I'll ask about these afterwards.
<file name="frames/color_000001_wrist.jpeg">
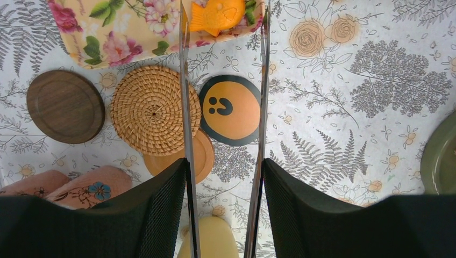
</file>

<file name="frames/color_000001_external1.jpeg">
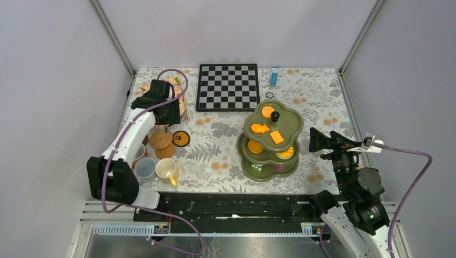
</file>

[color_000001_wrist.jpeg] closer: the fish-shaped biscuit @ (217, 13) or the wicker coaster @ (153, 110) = fish-shaped biscuit
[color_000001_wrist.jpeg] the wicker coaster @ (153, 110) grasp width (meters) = 0.08
